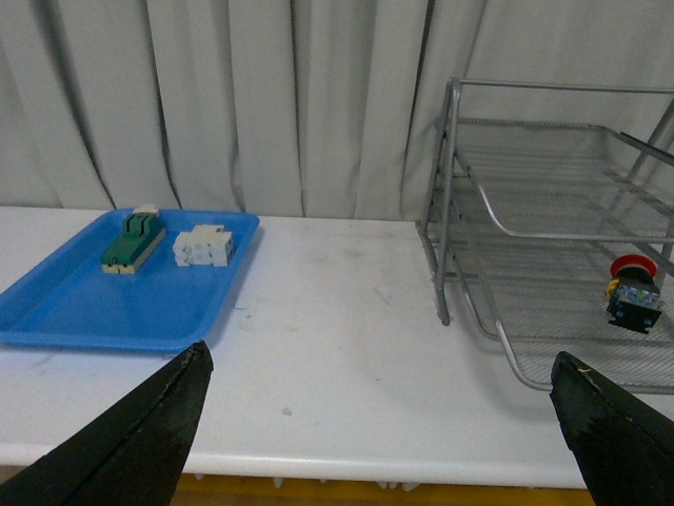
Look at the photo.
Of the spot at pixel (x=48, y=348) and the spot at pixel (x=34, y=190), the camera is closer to the spot at pixel (x=48, y=348).
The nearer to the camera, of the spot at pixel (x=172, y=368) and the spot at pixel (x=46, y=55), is the spot at pixel (x=172, y=368).
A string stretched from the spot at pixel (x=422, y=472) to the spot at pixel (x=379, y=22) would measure 542mm.
